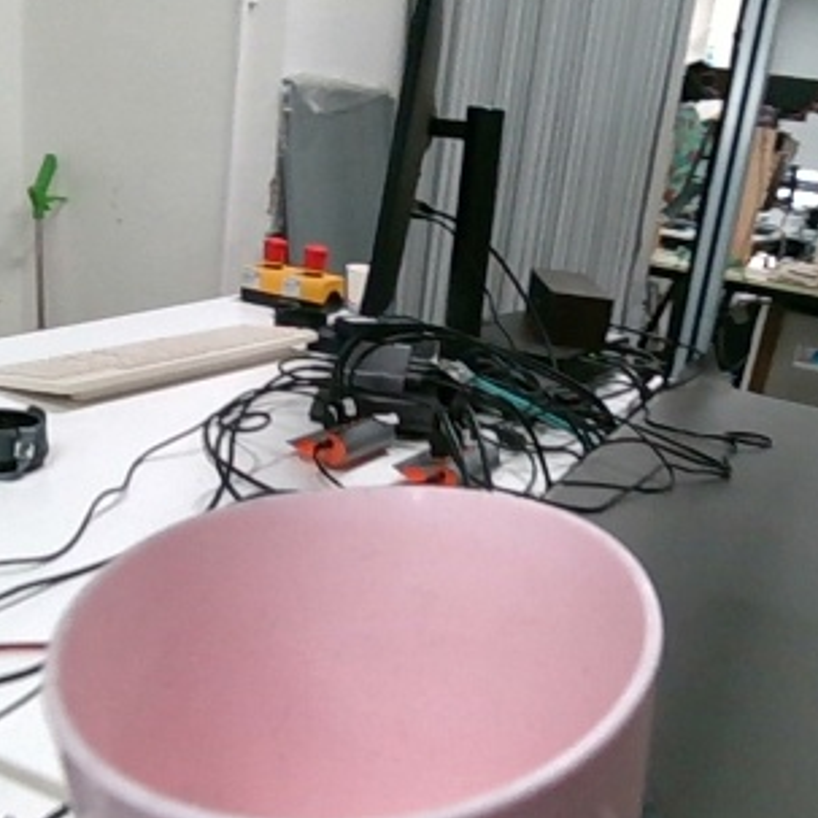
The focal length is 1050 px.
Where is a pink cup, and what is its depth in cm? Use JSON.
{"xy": [355, 714], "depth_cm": 15.0}
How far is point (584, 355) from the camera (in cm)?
136.4
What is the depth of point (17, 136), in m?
2.537
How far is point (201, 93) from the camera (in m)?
2.349
